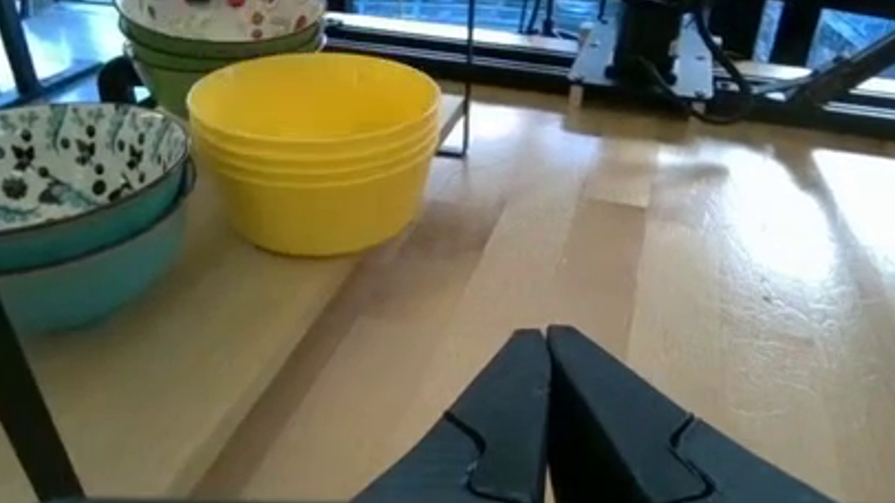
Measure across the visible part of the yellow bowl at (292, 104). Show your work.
Physical size ≈ 11.7 cm
Opposite edges: (188, 104), (437, 104)
Apparent size = 437 - 188 = 249 px
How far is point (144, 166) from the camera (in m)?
0.31
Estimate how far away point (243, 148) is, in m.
0.30
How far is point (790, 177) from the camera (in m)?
0.55
